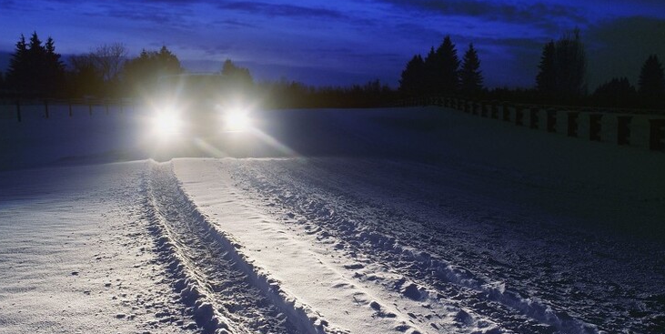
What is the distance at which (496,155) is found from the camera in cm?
1483

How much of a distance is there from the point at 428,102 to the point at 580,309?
51.3 meters

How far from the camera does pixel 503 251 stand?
211 inches

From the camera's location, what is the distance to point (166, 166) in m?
12.0

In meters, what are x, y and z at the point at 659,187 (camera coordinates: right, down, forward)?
(5.44, 0.35, 8.92)

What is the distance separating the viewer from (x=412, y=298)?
425cm

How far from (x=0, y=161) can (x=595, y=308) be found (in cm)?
1569

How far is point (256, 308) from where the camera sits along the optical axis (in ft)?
13.8

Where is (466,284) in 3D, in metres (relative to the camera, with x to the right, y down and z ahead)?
(1.08, 0.95, 4.50)

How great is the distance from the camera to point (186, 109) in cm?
1957

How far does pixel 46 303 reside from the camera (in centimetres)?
451

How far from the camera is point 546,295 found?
4192 millimetres

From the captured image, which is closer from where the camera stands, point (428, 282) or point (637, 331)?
point (637, 331)

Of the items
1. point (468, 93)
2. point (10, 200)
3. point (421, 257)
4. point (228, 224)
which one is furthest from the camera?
point (468, 93)

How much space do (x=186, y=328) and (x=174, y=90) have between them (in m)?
16.6

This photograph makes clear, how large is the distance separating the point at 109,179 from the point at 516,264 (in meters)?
7.89

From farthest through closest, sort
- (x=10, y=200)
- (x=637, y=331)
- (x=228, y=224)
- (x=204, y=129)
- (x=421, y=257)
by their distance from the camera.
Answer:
(x=204, y=129), (x=10, y=200), (x=228, y=224), (x=421, y=257), (x=637, y=331)

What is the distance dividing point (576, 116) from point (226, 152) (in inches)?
486

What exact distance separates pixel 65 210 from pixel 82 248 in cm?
219

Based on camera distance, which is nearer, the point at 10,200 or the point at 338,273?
the point at 338,273

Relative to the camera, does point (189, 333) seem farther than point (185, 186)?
No

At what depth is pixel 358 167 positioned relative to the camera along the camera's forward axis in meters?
11.8

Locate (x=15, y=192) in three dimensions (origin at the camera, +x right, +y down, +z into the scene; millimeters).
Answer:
(-4921, 406, 9615)
